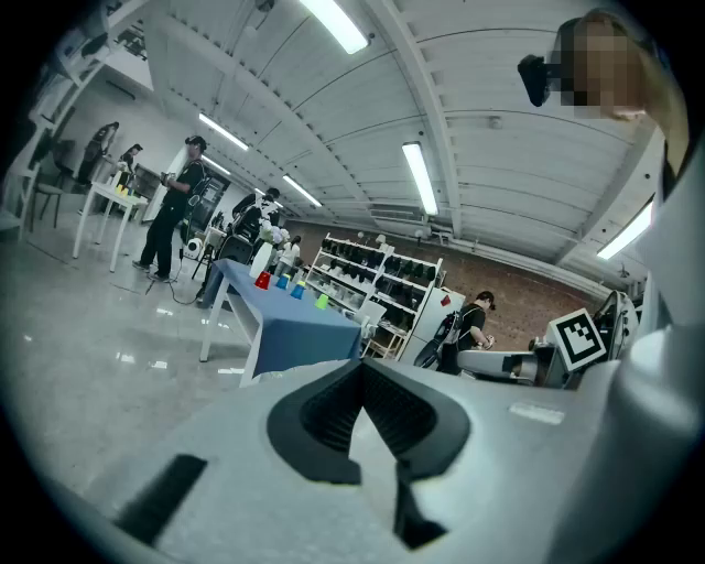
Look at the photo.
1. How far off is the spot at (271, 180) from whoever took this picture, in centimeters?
450.6 centimeters
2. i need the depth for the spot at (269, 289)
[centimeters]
80.7 centimeters
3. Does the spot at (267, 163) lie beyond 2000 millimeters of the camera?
Yes
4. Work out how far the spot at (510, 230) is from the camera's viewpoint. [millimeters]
2195 millimeters
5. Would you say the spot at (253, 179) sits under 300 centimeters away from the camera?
No
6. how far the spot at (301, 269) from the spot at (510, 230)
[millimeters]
5156 millimeters
